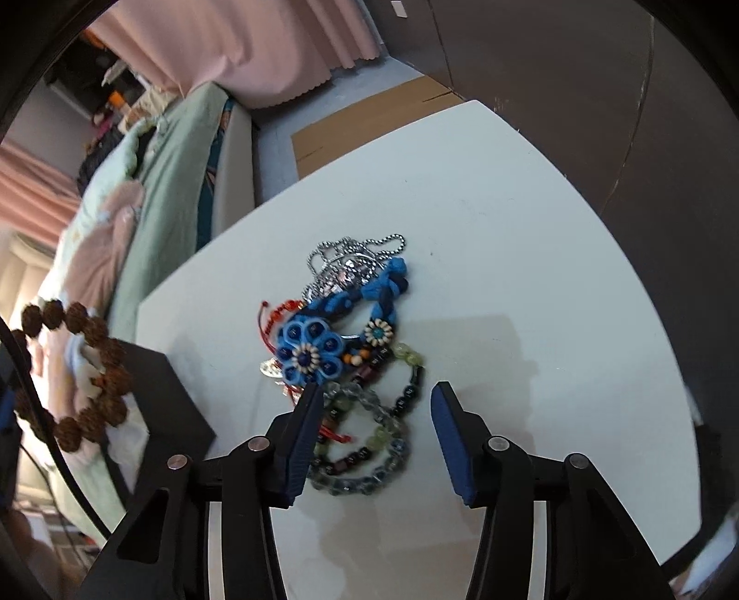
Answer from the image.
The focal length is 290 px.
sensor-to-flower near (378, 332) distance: 148mm.
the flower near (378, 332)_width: 15mm.
